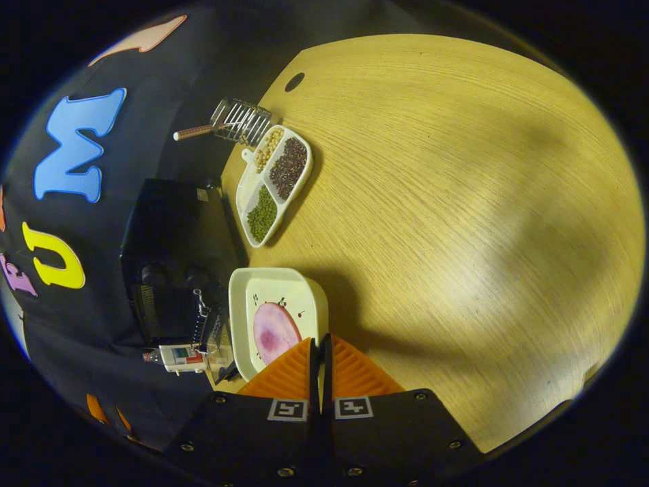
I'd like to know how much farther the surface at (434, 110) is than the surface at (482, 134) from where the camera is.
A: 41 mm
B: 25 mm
B: 25 mm
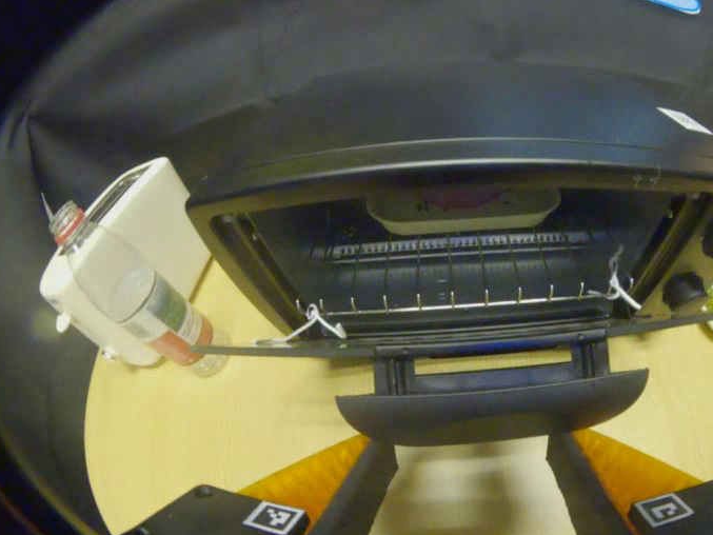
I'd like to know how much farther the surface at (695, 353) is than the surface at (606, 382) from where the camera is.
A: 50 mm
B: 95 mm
B: 95 mm
